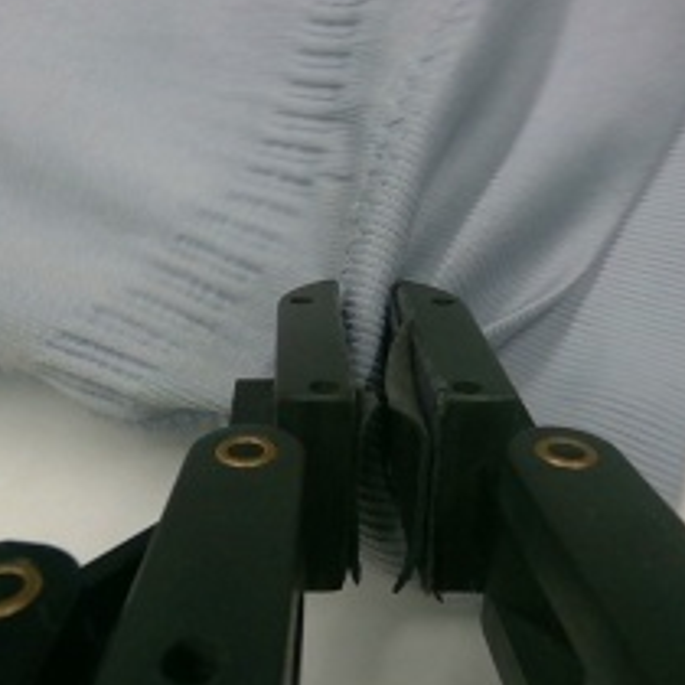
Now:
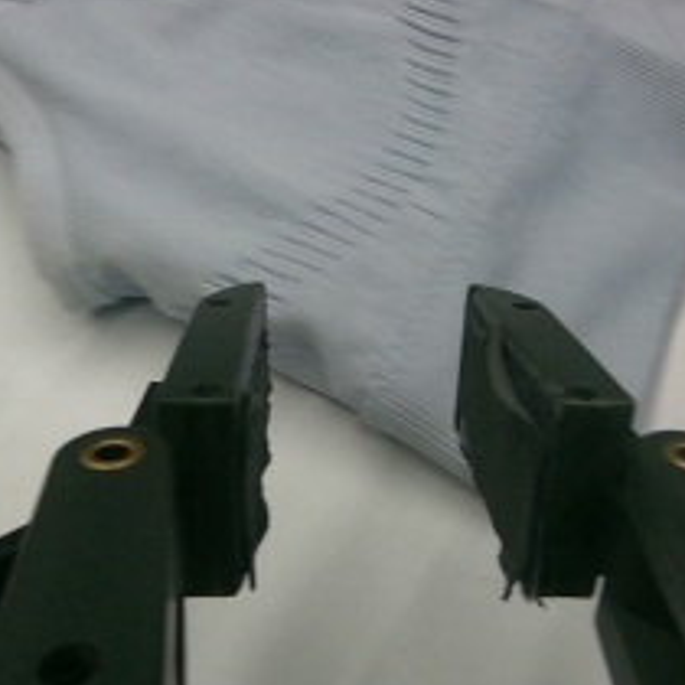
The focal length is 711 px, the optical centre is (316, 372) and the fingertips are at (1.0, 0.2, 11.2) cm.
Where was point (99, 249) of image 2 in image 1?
out of view
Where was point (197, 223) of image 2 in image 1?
[29, 248]
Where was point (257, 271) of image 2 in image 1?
[113, 322]
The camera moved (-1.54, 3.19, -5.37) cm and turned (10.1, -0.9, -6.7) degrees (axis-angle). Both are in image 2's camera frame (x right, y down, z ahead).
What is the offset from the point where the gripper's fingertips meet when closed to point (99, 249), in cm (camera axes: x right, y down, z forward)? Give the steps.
Match in image 1: out of view, so can't triangulate
Estimated depth ≈ 17.3 cm
Right of the camera = (x - centre x) × depth / focal length = (99 - 316) × 17.3 / 711 = -5.3 cm
Down from the camera = (y - centre y) × depth / focal length = (249 - 372) × 17.3 / 711 = -3.0 cm
Offset = (right, down, depth) - fingertips = (-5.3, -3.0, 17.3) - (1.0, 0.2, 11.2) = (-6.3, -3.2, 6.1) cm
Between the fingers? no
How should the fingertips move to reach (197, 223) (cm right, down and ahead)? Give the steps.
Match in image 1: (29, 248)
Lens distortion: small
With the camera's turn undone = (29, 248) rotated by (-10.1, 0.9, 6.7) degrees = (56, 344)
Disparity in x = 56 - 197 = -141 px
Pixels from centre = 56 - 316 = -260 px
Depth = (focal length × move right - pixels from centre × move ahead) / disparity = (711 × (-1.54) - (-260) × (-5.37)) / (-141) = (-1094.94 - 1396.2) / (-141) = -2491.14 / (-141) = 17.7 cm
Right of the camera = (x - centre x) × depth / focal length = (197 - 316) × 17.7 / 711 = -3.0 cm
Down from the camera = (y - centre y) × depth / focal length = (223 - 372) × 17.7 / 711 = -3.7 cm
Offset = (right, down, depth) - fingertips = (-3.0, -3.7, 17.7) - (1.0, 0.2, 11.2) = (-4.0, -3.9, 6.5) cm
Between the fingers? no
